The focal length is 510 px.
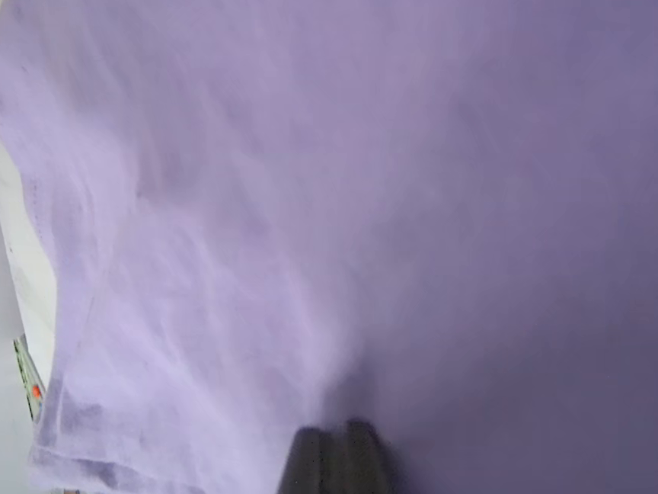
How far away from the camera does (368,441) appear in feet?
0.304

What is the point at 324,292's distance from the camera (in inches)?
3.67

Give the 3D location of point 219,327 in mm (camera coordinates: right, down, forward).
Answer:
(-25, 16, 121)

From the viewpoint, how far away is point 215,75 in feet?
0.296

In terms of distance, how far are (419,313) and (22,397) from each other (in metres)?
0.652

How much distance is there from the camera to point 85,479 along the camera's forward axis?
0.655 ft

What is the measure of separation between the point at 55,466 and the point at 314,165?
0.181 m

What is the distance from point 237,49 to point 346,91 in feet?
0.076

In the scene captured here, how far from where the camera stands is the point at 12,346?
55.7 cm

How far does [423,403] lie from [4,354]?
0.596m

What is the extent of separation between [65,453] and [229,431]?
0.350 ft

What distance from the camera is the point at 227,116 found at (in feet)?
0.304

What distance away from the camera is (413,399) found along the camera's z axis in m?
0.085

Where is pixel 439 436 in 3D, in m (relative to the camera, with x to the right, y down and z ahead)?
(0.017, 0.026, 0.083)

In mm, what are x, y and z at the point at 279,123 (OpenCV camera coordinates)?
(-8, -20, 84)

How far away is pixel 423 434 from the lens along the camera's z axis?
0.085m

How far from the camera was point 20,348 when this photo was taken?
0.558 metres
